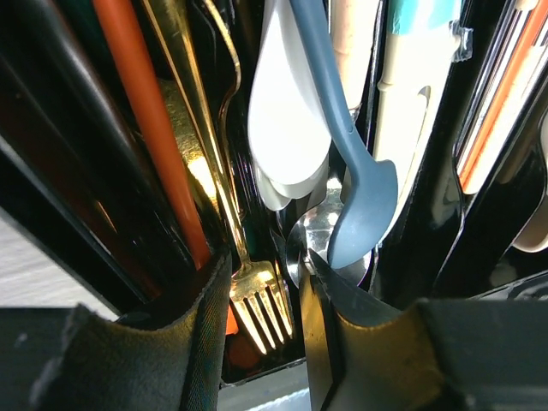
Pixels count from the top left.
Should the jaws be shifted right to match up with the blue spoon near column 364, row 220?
yep
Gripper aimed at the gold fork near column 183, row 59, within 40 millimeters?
nope
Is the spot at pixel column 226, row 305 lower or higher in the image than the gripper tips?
lower
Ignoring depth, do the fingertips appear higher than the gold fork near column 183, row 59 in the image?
nope
